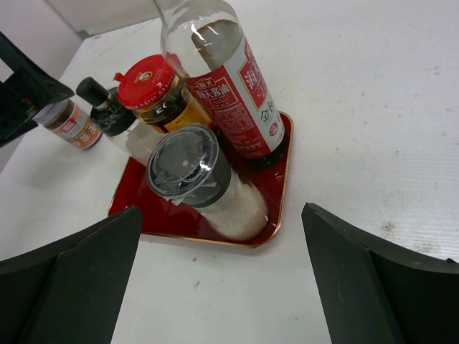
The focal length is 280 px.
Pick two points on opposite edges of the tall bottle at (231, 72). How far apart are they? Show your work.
Actual span ~ 5.8 cm
Edge pixels: (192, 90), (256, 62)
Span in pixels = sqrt((256 - 192)**2 + (90 - 62)**2) = 70 px
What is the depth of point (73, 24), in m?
0.78
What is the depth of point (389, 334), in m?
0.07
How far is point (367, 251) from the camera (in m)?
0.08
